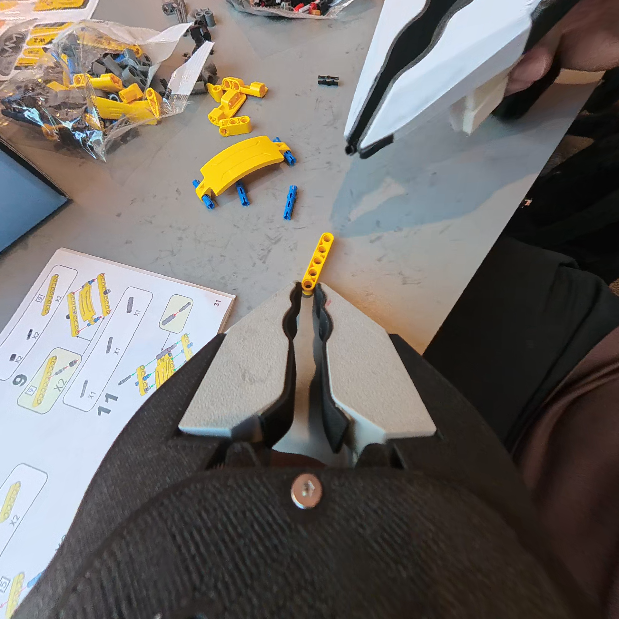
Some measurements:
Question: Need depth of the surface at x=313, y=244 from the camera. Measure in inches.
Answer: Approximately 6.5 in.

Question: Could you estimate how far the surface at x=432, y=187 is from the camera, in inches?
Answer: That's 6.8 in.

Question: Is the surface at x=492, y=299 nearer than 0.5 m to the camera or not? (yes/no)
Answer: Yes

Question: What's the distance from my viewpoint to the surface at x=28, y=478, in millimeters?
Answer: 124 mm from the camera.

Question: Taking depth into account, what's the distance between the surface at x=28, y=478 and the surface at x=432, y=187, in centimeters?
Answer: They're about 27.5 cm apart.

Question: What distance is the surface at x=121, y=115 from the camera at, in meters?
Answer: Depth: 0.191 m.

